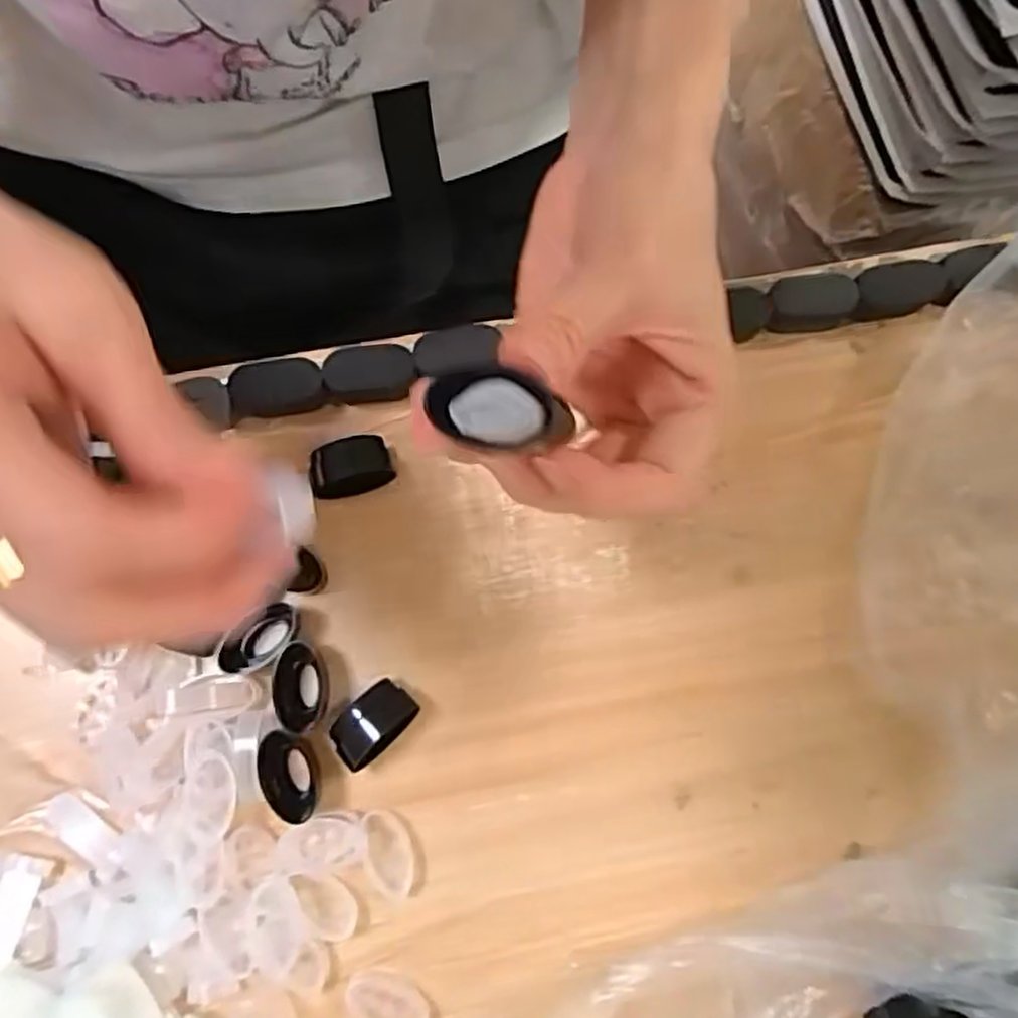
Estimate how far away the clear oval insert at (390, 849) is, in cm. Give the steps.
Edges: (388, 810), (394, 898)
Actual size ~ 3.4 cm
Size in pixels = sqrt((394 - 388)**2 + (898 - 810)**2) = 88 px
Focal length ~ 760 px
Depth = focal length * actual size / size in pixels = 760 * 3.4 / 88 = 29.4 cm
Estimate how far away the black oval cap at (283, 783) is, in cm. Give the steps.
Edges: (287, 732), (287, 823)
Actual size ~ 3.5 cm
Size in pixels = 823 - 732 = 91 px
Depth = focal length * actual size / size in pixels = 760 * 3.5 / 91 = 29.2 cm
